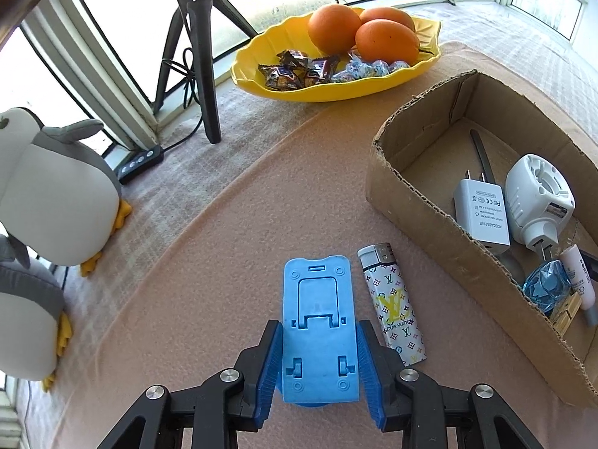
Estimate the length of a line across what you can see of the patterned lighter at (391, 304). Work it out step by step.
Physical size ≈ 2.2 cm
Edge pixels: (375, 310), (409, 299)
Apparent size = sqrt((409 - 375)^2 + (310 - 299)^2) = 36 px
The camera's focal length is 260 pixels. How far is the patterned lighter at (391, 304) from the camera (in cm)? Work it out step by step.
Depth = focal length * physical size / apparent size = 260 * 2.2 / 36 = 15.9 cm
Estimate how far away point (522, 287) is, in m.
0.14
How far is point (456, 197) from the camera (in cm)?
15.9
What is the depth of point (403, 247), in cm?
17.1
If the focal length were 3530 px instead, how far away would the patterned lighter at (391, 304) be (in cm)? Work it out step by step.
Depth = focal length * physical size / apparent size = 3530 * 2.2 / 36 = 215.7 cm
